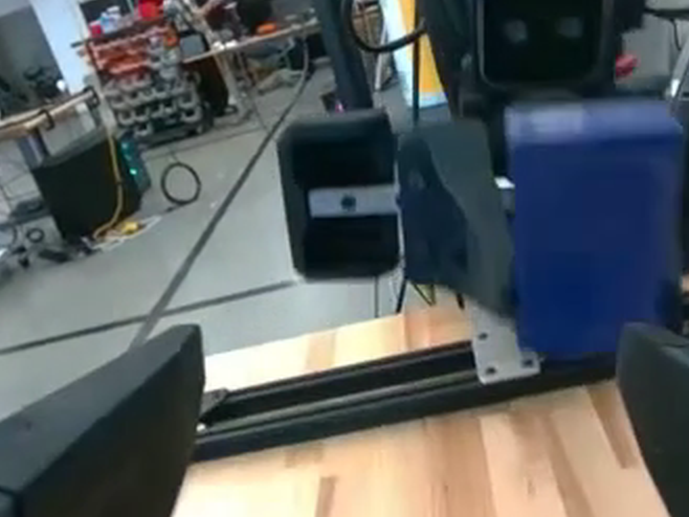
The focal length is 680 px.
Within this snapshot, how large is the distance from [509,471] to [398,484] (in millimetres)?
82

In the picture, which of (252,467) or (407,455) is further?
(252,467)

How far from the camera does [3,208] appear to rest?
4.459m

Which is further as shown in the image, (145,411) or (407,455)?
(407,455)

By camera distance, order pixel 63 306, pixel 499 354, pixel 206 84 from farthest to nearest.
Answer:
pixel 206 84, pixel 63 306, pixel 499 354

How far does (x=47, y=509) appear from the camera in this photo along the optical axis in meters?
0.063

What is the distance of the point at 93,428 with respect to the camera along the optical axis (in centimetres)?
7.1

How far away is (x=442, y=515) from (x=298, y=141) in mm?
329

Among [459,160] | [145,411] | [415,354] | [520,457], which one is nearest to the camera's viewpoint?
[145,411]

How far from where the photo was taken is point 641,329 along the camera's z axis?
10.3 cm

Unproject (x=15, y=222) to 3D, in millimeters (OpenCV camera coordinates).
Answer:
(-2057, -225, 4249)

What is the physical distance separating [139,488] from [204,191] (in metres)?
4.410

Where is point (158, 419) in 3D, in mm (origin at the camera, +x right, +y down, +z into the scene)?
(-24, 20, 87)

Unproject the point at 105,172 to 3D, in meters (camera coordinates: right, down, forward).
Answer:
(-1.432, -0.517, 4.069)

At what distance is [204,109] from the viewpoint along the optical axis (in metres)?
5.241

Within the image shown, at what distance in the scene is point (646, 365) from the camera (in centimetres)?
9.9

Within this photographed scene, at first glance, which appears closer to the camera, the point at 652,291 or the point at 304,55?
the point at 652,291

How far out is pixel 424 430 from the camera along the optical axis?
1.810ft

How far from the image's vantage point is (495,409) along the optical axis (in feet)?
1.800

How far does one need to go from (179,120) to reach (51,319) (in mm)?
2340

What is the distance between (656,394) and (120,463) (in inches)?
2.81

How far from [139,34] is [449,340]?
4885mm

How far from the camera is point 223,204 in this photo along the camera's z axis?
13.349 feet
